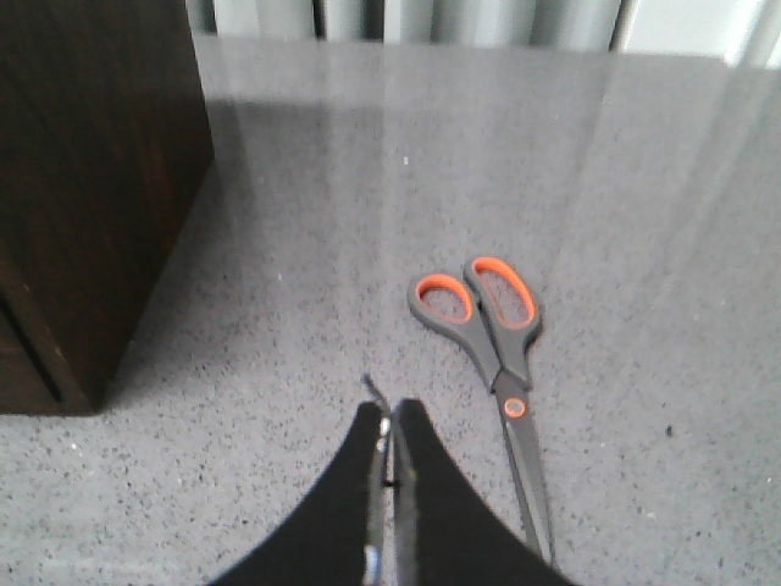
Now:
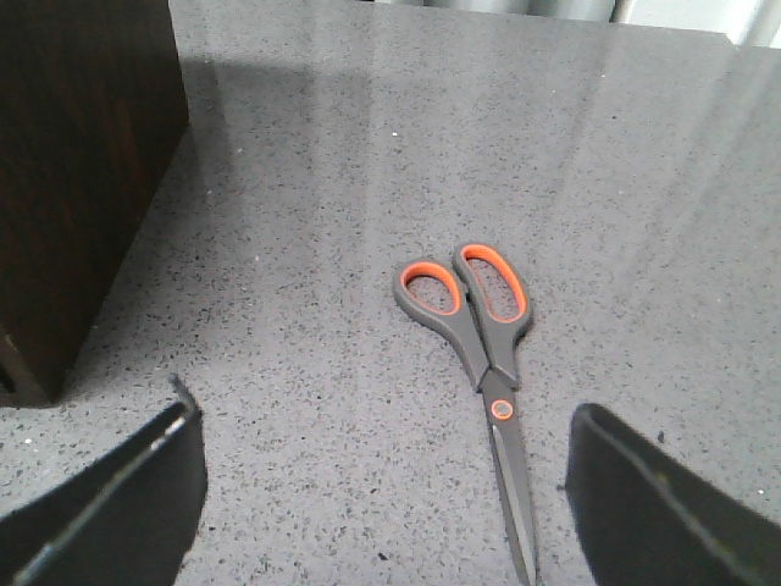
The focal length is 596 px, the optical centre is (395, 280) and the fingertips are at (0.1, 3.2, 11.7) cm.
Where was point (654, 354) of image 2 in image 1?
[661, 354]
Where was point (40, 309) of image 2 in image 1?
[85, 324]
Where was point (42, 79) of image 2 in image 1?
[87, 121]
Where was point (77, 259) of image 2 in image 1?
[116, 280]
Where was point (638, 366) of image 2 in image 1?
[646, 366]
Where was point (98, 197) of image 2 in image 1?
[134, 224]
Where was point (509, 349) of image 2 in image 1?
[520, 353]
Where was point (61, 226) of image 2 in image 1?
[103, 250]
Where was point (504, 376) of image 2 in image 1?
[516, 377]
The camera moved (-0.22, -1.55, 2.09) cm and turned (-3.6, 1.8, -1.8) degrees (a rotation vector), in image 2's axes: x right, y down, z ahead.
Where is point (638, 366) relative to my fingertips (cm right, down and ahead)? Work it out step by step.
In image 1: (646, 366)
Lens distortion: small
Corrected for the turn = (646, 366) rotated by (3.6, -1.8, 1.8) degrees = (620, 335)
Shift in y = 335 - 366 = -31 px
Pixels from centre = 335 - 280 = 55 px
Depth = (focal length * move down - pixels from centre * move ahead) / shift = (596 * (-1.55) - 55 * 2.09) / (-31) = (-923.8 - 114.95) / (-31) = -1038.75 / (-31) = 33.5 cm
Right of the camera = (x - centre x) * depth / focal length = (638 - 395) * 33.5 / 596 = 13.7 cm
Down from the camera = (y - centre y) * depth / focal length = (366 - 280) * 33.5 / 596 = 4.8 cm
Offset = (right, down, depth) - fingertips = (13.7, 4.8, 33.5) - (0.1, 3.2, 11.7) = (13.6, 1.6, 21.8) cm
Between the fingers? no
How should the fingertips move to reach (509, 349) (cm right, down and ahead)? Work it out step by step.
In image 1: (520, 353)
Lens distortion: small
Corrected for the turn = (520, 353) rotated by (3.6, -1.8, 1.8) degrees = (498, 318)
Shift in y = 318 - 349 = -31 px
Pixels from centre = 318 - 280 = 38 px
Depth = (focal length * move down - pixels from centre * move ahead) / shift = (596 * (-1.55) - 38 * 2.09) / (-31) = (-923.8 - 79.42) / (-31) = -1003.22 / (-31) = 32.4 cm
Right of the camera = (x - centre x) * depth / focal length = (509 - 395) * 32.4 / 596 = 6.2 cm
Down from the camera = (y - centre y) * depth / focal length = (349 - 280) * 32.4 / 596 = 3.8 cm
Offset = (right, down, depth) - fingertips = (6.2, 3.8, 32.4) - (0.1, 3.2, 11.7) = (6.1, 0.6, 20.7) cm
Between the fingers? no
